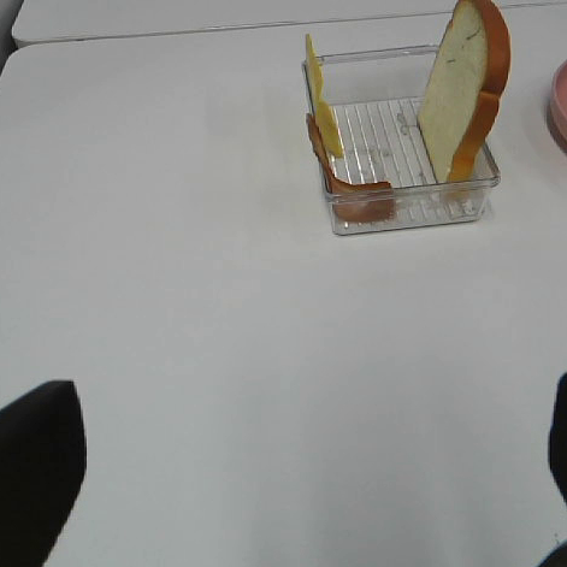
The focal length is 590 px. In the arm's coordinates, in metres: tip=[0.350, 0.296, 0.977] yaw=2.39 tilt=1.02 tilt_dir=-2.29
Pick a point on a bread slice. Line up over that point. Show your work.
Bread slice: at (470, 71)
Going straight down, the gripper lands: below the image
Offset right in the image ≈ 0.109 m
Offset up in the image ≈ 0.337 m
Image right, in the arm's axes = (cos(yaw), sin(yaw)) = (cos(2.39), sin(2.39)) = (-0.731, 0.683)
Image up, in the arm's axes = (-sin(yaw), cos(yaw)) = (-0.683, -0.731)
Move = offset right * image right + offset up * image up = 0.109 * (-0.731, 0.683) + 0.337 * (-0.683, -0.731) = (-0.310, -0.172) m
Target = tip + move = (0.350, 0.296) + (-0.310, -0.172) = (0.040, 0.124) m
Length of the move = sqrt((-0.310)^2 + (-0.172)^2) = 0.355 m
Lined up before moving (within 0.02 m)? 0.355 >= 0.02, so no
